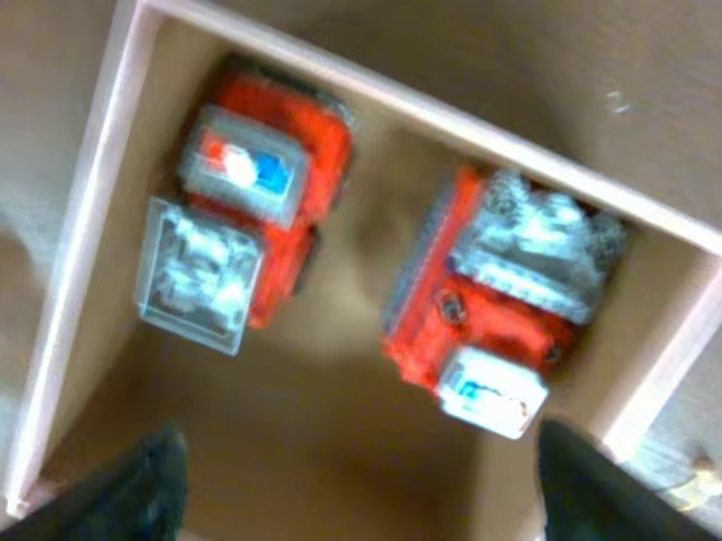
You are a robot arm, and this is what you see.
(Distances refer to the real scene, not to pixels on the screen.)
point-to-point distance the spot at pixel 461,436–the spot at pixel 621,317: 13.0 cm.
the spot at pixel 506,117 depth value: 22.9 cm.
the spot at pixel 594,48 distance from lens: 21.9 cm.
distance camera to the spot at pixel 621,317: 17.1 cm.
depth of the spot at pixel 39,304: 26.5 cm.
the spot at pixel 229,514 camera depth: 21.8 cm.
